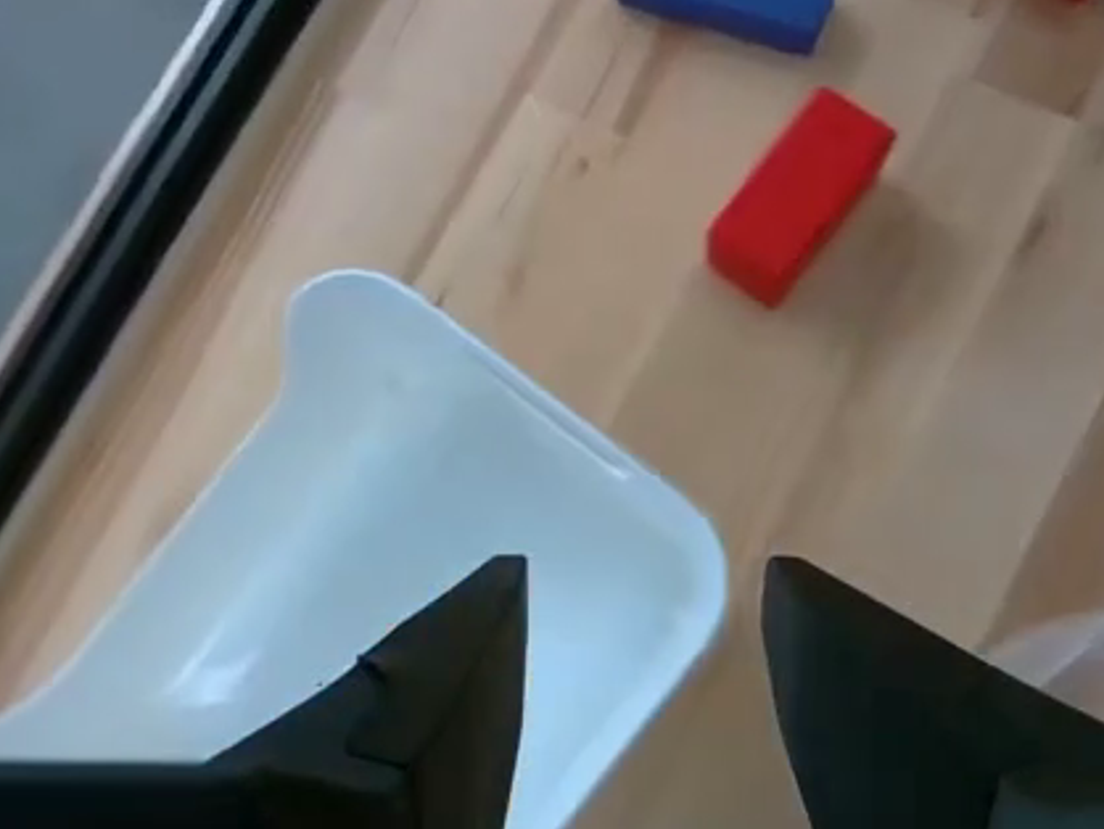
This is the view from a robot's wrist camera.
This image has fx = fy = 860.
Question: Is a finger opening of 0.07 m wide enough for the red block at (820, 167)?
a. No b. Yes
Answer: b

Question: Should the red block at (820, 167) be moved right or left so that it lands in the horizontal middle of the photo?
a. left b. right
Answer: a

